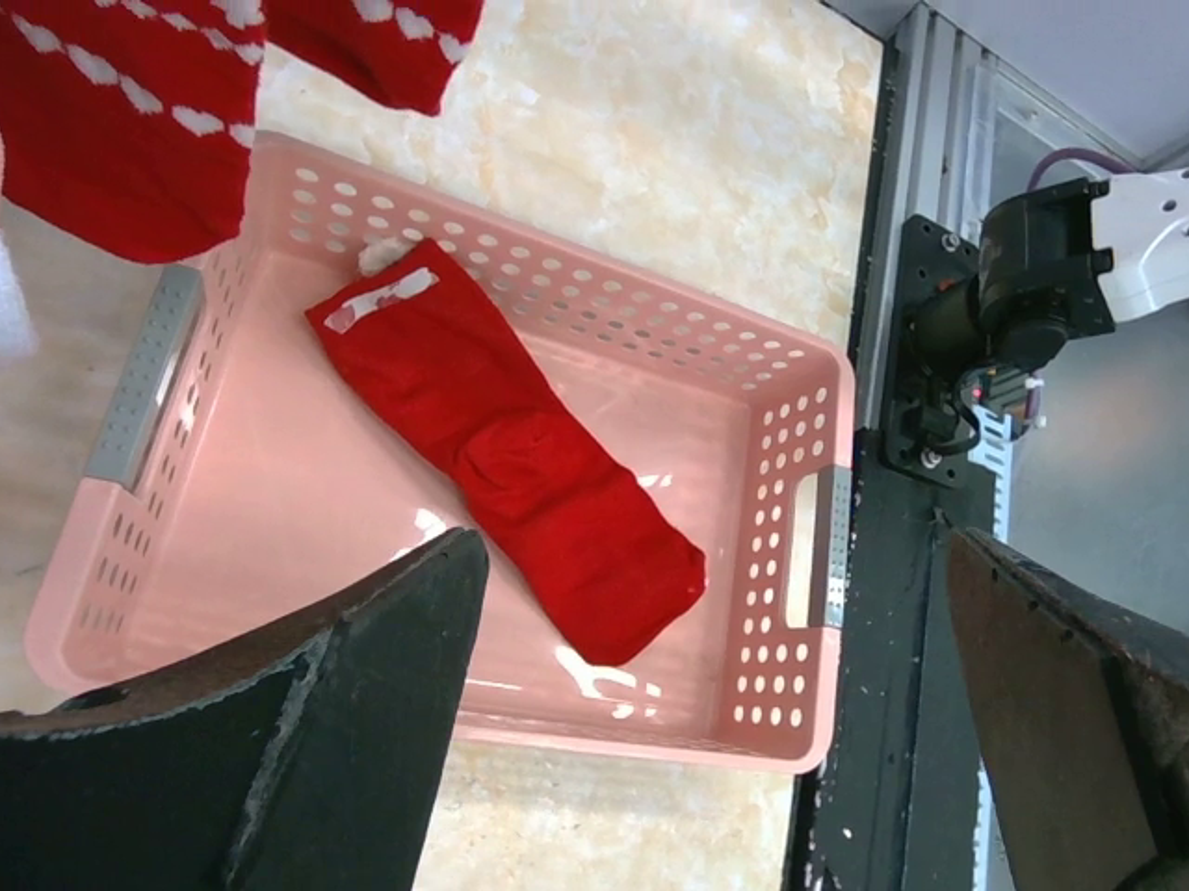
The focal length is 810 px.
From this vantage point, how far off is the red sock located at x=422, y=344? 37.3 centimetres
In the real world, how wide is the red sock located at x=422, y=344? 6.6 centimetres
